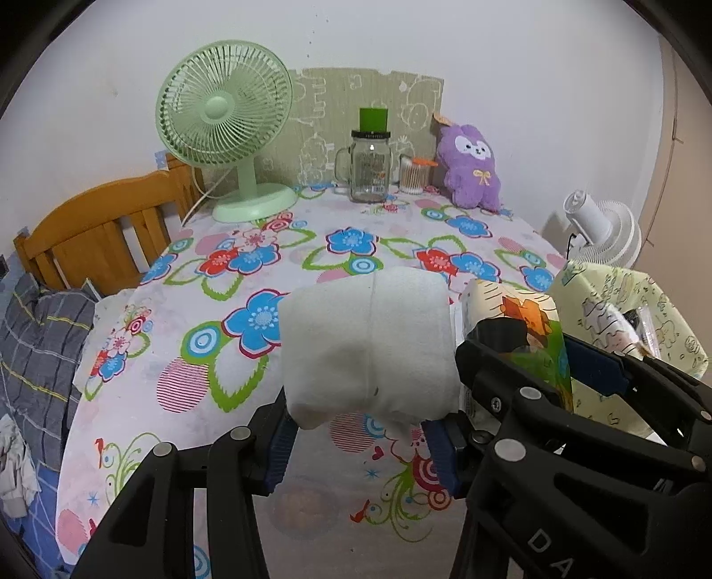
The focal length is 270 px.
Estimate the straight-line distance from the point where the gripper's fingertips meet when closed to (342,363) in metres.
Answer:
0.043

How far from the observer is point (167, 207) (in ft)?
1.752

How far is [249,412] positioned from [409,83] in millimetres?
662

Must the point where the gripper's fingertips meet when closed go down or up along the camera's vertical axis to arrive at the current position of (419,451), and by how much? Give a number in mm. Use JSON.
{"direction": "down", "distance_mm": 65}

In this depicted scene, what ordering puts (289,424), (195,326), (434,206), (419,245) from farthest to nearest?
(434,206) → (419,245) → (195,326) → (289,424)

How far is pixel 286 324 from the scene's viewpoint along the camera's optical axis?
111 mm

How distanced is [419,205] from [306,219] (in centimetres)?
22.5

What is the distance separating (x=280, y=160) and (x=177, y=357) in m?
0.499

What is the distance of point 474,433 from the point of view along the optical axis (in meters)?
0.070

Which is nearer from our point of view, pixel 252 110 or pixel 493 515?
pixel 493 515

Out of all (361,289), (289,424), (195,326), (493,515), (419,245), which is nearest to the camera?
(493,515)

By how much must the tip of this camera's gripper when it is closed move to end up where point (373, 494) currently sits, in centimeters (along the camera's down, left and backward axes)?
(8.4, -0.9, -2.0)

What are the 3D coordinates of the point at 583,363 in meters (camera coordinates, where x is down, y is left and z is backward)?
(0.025, -0.108, -0.098)

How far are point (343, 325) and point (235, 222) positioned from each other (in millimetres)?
434

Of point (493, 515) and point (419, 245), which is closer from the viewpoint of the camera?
point (493, 515)

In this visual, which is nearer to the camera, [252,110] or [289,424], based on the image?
[289,424]

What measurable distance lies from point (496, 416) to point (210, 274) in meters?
0.353

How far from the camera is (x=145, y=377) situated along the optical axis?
0.659 feet

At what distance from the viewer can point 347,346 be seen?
3.70 inches

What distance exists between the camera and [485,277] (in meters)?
0.329

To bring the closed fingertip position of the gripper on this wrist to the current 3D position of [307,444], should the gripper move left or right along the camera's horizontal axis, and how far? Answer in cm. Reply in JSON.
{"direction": "left", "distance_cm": 3.6}

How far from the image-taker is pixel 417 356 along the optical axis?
94mm

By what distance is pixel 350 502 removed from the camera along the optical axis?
0.478 ft

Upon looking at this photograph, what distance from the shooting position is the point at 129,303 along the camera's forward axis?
27.6 cm

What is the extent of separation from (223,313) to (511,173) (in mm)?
766

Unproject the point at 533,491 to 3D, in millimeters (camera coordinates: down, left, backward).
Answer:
(32, -31, -33)

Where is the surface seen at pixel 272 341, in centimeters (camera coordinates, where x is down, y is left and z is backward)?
(2.8, 8.0, -24.4)
